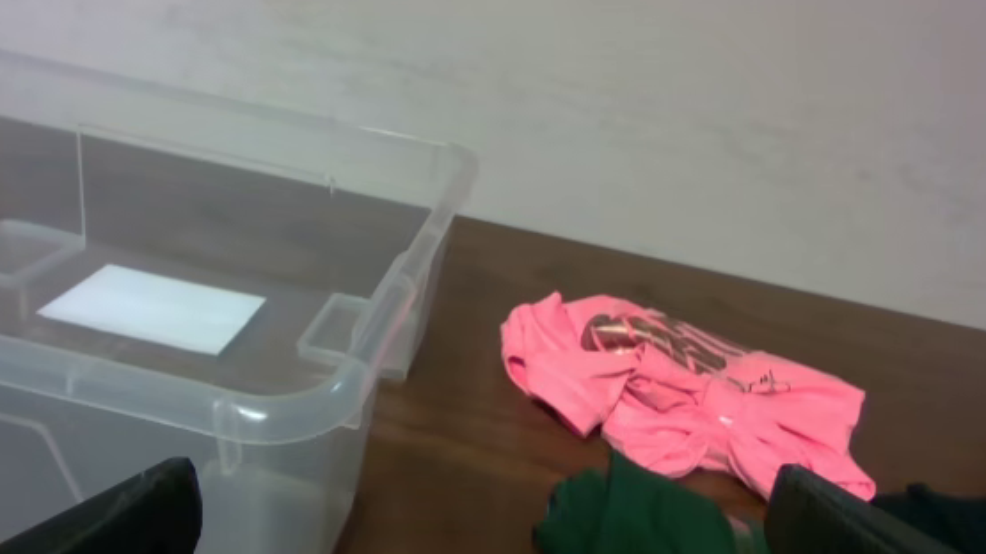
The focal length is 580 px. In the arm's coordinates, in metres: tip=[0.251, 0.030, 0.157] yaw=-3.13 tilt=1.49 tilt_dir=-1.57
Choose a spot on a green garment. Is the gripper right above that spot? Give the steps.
Green garment: pixel (665, 531)
Where the gripper would land: below the picture
Error right in the picture ≈ 0.091 m
Error up in the picture ≈ 0.098 m
Picture right, in the arm's axes = (cos(yaw), sin(yaw)) = (cos(-3.13), sin(-3.13)) = (-1.000, -0.012)
Picture up, in the arm's axes = (-sin(yaw), cos(yaw)) = (0.012, -1.000)
Move = error right · picture right + error up · picture up = 0.091 · (-1.000, -0.012) + 0.098 · (0.012, -1.000) = (-0.090, -0.099) m
New position = tip + move = (0.251, 0.030) + (-0.090, -0.099) = (0.161, -0.069) m
Distance to move = √((-0.090)² + (-0.099)²) = 0.134 m
Lined up (within 0.02 m)? 0.134 ≥ 0.02, so no
